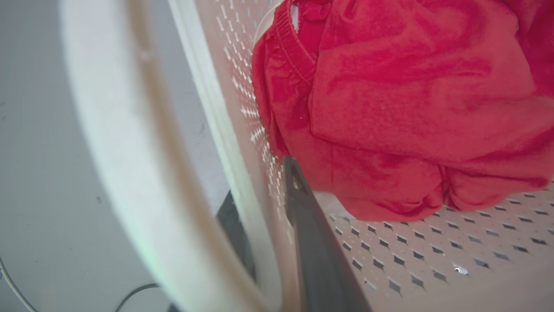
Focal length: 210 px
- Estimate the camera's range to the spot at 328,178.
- 19.8 cm
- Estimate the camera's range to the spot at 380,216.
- 20.2 cm
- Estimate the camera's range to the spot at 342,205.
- 21.2 cm
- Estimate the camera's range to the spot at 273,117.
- 21.2 cm
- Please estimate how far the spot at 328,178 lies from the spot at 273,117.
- 7.9 cm
